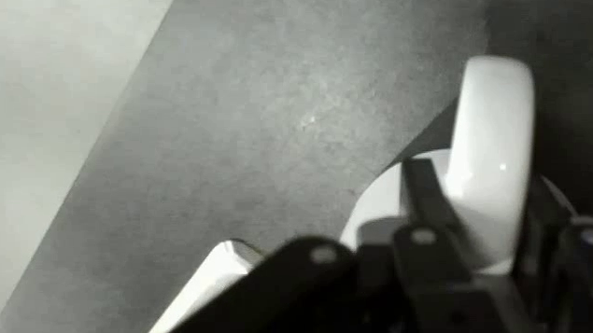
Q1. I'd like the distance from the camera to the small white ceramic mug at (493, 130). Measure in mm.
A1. 145

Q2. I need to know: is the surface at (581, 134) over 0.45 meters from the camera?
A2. Nope.

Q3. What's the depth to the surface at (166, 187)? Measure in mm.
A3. 277

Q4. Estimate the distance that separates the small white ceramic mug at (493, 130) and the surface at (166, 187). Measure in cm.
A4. 16.3

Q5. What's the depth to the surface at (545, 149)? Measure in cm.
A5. 23.0

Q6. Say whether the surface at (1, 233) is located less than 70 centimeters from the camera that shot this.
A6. Nope.

